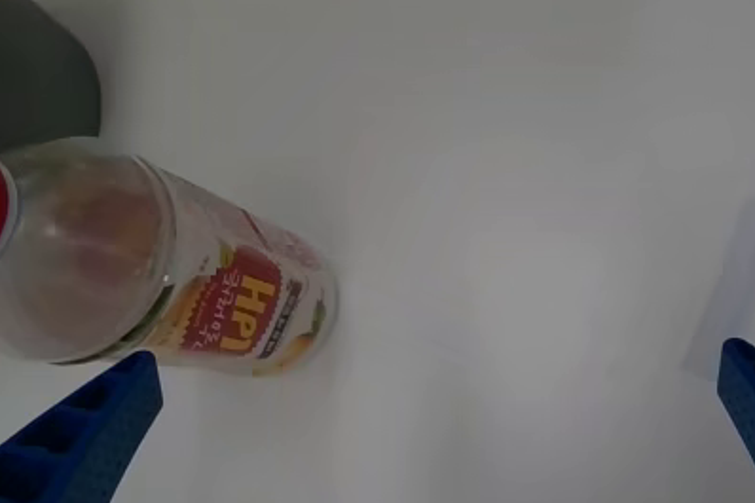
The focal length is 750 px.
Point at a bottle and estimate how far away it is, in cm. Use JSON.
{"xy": [158, 278], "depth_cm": 21.5}
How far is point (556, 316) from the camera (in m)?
0.33
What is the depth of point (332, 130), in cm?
37.6
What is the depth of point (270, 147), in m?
0.38
